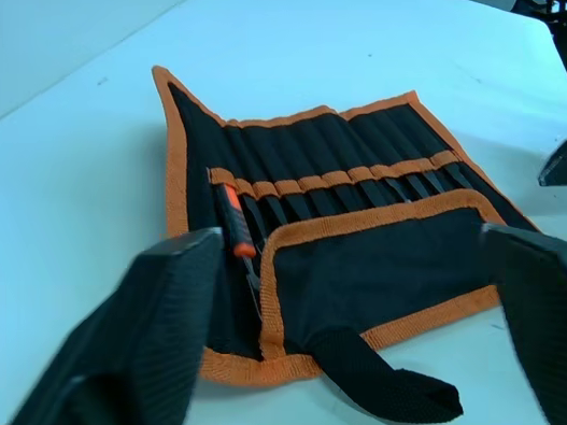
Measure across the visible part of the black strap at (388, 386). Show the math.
Real size ≈ 6.0 cm
Edges: (309, 342), (448, 420)
Size in pixels = √((448 - 309)² + (420 - 342)²) = 159 px
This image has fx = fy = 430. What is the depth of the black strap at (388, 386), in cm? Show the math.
Distance = focal length × real size / size in pixels = 430 × 6.0 / 159 = 16.2 cm
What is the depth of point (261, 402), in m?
0.154
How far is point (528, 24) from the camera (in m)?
0.580
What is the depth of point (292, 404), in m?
0.155
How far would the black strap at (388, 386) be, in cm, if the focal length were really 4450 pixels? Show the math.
Distance = focal length × real size / size in pixels = 4450 × 6.0 / 159 = 167.9 cm
